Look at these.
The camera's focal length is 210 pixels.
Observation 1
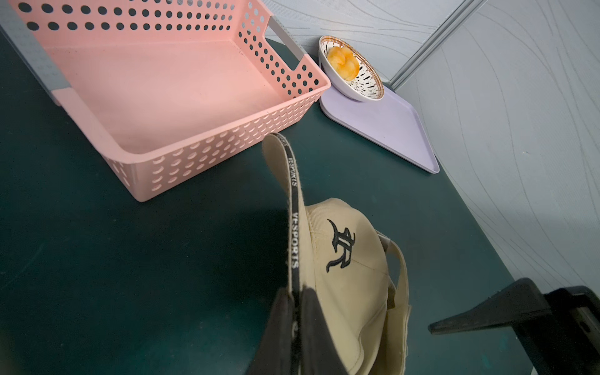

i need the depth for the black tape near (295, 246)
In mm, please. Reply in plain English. The estimated depth of the black tape near (295, 246) from the camera is 85 mm.
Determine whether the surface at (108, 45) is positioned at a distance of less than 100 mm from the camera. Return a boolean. false
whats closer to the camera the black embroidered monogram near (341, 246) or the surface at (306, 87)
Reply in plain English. Out of the black embroidered monogram near (341, 246) and the surface at (306, 87), closest to the camera is the black embroidered monogram near (341, 246).
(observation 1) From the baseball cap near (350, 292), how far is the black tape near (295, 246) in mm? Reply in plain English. As the crow flies, the baseball cap near (350, 292) to the black tape near (295, 246) is 129 mm.
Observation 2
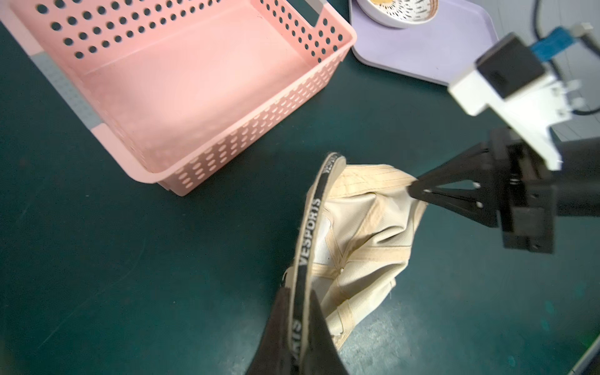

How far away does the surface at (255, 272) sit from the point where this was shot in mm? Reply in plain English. By my estimate, the surface at (255, 272) is 232 mm from the camera.
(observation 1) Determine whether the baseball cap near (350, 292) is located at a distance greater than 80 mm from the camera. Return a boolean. true
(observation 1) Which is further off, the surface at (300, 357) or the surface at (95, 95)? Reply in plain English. Of the surface at (300, 357) and the surface at (95, 95), the one with the larger depth is the surface at (95, 95).
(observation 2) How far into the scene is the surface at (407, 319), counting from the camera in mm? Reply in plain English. The estimated depth of the surface at (407, 319) from the camera is 256 mm.
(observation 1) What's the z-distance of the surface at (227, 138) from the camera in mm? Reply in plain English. The surface at (227, 138) sits 210 mm from the camera.
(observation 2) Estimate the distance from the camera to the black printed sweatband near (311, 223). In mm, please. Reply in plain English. The distance between the camera and the black printed sweatband near (311, 223) comes out to 81 mm.
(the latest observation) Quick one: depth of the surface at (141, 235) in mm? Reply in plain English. The estimated depth of the surface at (141, 235) from the camera is 217 mm.
